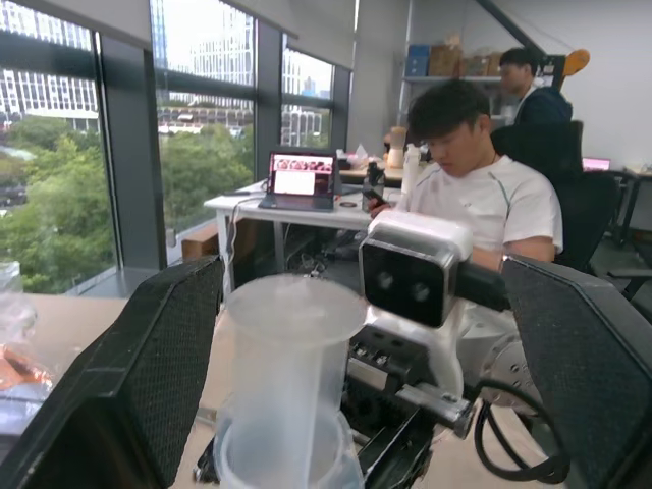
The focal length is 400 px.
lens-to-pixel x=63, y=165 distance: 128cm
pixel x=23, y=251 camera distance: 118cm
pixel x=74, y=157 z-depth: 131cm
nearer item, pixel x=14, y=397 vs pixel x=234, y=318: pixel x=234, y=318
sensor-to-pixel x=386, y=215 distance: 20cm
